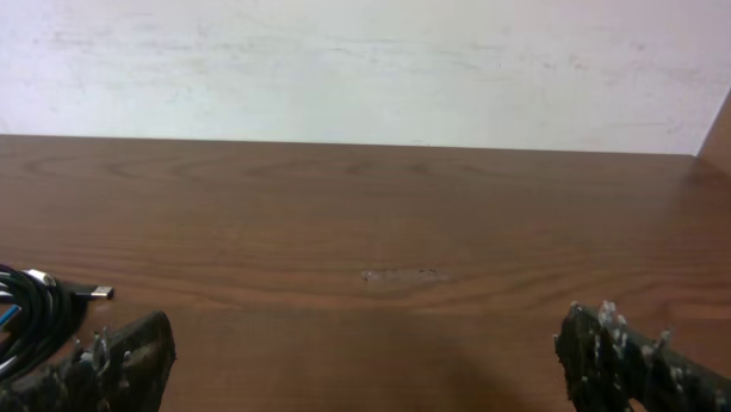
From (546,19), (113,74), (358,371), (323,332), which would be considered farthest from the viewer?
(113,74)

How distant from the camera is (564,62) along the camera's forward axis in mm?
554

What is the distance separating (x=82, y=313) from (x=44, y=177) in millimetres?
294

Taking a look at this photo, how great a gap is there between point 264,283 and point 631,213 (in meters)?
0.438

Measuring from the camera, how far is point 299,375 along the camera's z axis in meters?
0.271

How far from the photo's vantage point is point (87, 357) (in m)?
0.070

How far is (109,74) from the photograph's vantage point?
560mm

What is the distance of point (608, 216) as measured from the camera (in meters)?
0.466

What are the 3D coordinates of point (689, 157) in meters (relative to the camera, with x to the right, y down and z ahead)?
(0.524, -0.079, 0.629)

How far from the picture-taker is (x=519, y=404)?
259mm

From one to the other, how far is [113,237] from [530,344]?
0.408m

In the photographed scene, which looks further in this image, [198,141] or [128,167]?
[198,141]

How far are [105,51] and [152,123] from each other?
114 mm

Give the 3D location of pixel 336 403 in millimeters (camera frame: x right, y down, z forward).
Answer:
(-19, 131, 255)

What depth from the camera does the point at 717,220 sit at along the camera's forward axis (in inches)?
18.39

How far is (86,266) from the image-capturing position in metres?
0.354

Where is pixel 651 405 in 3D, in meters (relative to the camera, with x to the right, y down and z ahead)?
(0.049, 0.034, 0.067)

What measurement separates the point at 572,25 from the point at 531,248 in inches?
13.16

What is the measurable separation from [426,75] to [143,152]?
434 millimetres

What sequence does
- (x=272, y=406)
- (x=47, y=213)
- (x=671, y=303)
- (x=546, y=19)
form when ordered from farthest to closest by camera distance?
(x=546, y=19) → (x=47, y=213) → (x=671, y=303) → (x=272, y=406)

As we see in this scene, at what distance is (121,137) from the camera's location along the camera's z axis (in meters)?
0.613

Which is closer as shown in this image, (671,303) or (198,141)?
(671,303)

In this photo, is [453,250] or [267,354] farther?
[453,250]
